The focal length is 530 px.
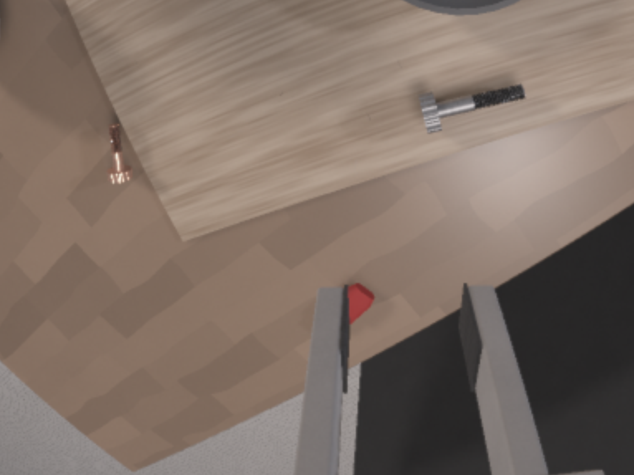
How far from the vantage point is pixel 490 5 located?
200mm

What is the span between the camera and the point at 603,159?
24.9 cm

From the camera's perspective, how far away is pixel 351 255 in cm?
29.5

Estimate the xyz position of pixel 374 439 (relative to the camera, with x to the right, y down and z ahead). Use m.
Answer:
(0.084, 0.306, 0.754)

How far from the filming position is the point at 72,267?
326 millimetres

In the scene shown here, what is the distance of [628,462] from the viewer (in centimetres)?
44.1

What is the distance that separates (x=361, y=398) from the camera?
2.816 ft

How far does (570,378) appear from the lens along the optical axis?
584 millimetres

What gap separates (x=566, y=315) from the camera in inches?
26.33

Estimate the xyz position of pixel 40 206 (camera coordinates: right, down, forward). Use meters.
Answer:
(-0.177, -0.019, 0.306)

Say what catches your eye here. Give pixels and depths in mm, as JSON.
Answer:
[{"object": "plug", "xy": [358, 300], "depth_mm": 298}, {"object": "bolt", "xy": [465, 105], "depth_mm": 231}]
